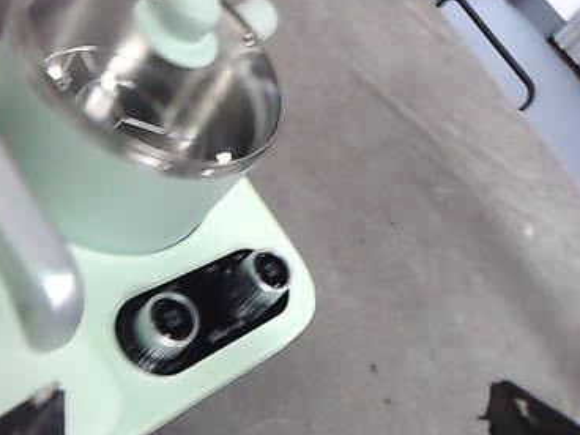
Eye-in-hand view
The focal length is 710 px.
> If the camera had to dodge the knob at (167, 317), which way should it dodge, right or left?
right
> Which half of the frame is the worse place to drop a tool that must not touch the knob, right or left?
left
